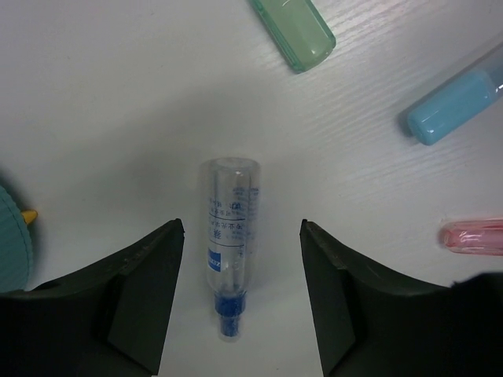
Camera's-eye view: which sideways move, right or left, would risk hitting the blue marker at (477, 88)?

Right

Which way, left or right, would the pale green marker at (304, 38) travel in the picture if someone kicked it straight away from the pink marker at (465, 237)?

Left

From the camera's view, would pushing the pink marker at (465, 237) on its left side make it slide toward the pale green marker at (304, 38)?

No

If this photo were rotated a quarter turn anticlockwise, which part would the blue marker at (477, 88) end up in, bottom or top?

Top

